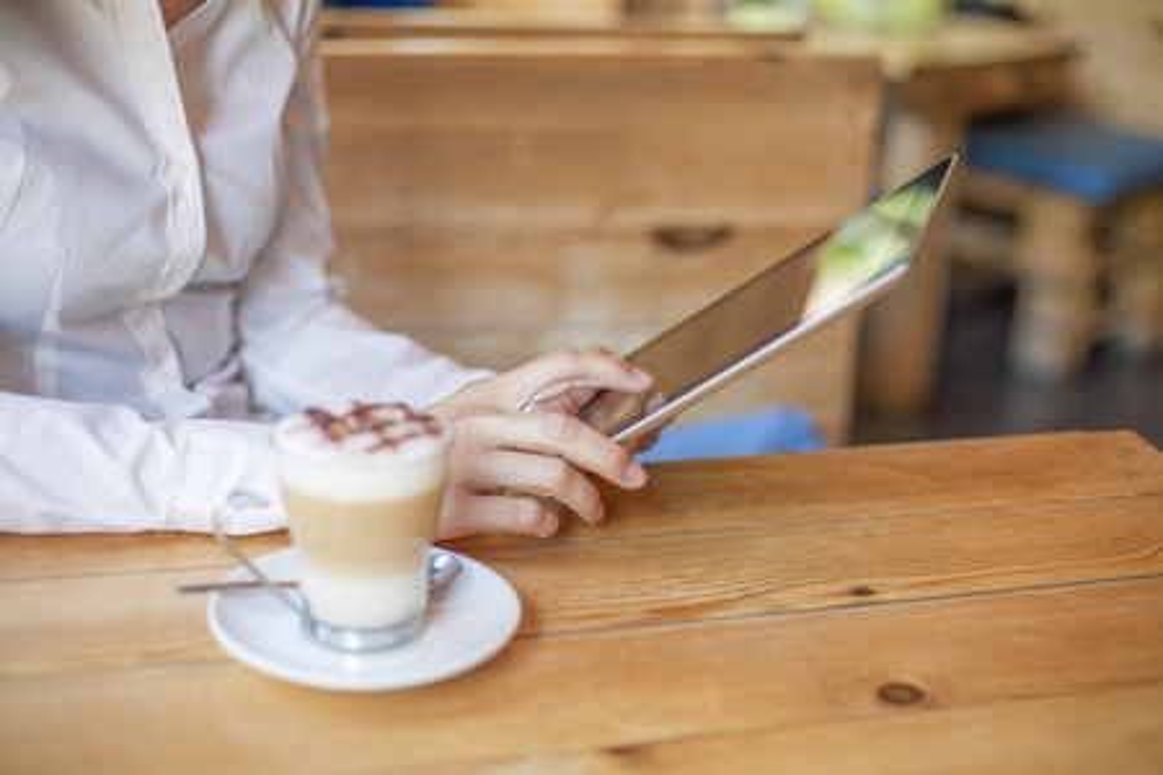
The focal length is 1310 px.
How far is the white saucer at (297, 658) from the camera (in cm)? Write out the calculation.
Edges: (206, 611), (517, 629)
Real size parallel to the image plane ≈ 16.8 cm
Size in pixels = √((517 - 206)² + (629 - 611)²) = 312 px
Depth = focal length · real size / size in pixels = 1310 · 16.8 / 312 = 70.5 cm
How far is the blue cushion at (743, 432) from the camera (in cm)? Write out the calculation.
Edges: (638, 455), (826, 442)
Real size parallel to the image plane ≈ 28.3 cm
Size in pixels = √((826 - 638)² + (455 - 442)²) = 188 px
Depth = focal length · real size / size in pixels = 1310 · 28.3 / 188 = 197.2 cm
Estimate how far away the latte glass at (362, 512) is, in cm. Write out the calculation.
Edges: (362, 404), (362, 650)
Real size parallel to the image plane ≈ 12.6 cm
Size in pixels = 650 - 404 = 246 px
Depth = focal length · real size / size in pixels = 1310 · 12.6 / 246 = 67.1 cm
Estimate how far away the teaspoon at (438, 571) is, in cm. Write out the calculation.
Edges: (176, 587), (446, 583)
Real size parallel to the image plane ≈ 16.0 cm
Size in pixels = √((446 - 176)² + (587 - 583)²) = 270 px
Depth = focal length · real size / size in pixels = 1310 · 16.0 / 270 = 77.6 cm
